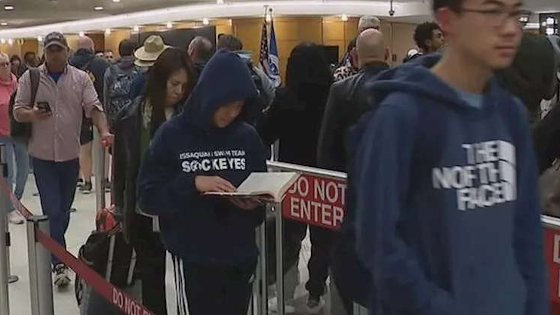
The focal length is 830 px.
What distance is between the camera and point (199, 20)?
70.9 feet

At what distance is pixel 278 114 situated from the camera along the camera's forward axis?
196 inches

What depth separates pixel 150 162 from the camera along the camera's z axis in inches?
120

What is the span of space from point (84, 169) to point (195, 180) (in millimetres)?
7326

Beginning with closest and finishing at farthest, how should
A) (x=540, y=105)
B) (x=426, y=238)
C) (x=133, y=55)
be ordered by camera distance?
(x=426, y=238) → (x=540, y=105) → (x=133, y=55)

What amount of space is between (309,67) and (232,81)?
199 cm

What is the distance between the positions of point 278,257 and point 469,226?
9.30 feet

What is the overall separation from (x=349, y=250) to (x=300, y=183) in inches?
87.8

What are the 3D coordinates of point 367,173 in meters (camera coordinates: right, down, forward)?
(0.17, 0.03, 1.66)

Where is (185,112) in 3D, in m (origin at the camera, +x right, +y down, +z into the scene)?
(-0.34, -0.16, 2.96)

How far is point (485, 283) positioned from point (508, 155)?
0.27m

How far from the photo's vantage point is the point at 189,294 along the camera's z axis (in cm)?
301

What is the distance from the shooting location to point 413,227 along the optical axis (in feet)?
5.58

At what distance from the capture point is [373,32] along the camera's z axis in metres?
4.09

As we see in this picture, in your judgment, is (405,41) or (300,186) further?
(405,41)

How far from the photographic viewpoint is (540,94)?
3575 mm

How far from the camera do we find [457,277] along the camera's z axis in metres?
1.65

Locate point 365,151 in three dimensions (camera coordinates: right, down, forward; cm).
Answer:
(17, -1, 169)

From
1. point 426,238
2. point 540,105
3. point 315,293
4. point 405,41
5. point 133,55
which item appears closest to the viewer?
point 426,238

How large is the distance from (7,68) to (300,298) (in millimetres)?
4151

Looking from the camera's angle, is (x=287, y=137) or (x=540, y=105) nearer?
(x=540, y=105)

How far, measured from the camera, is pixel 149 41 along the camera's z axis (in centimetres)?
557

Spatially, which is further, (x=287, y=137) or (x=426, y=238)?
(x=287, y=137)
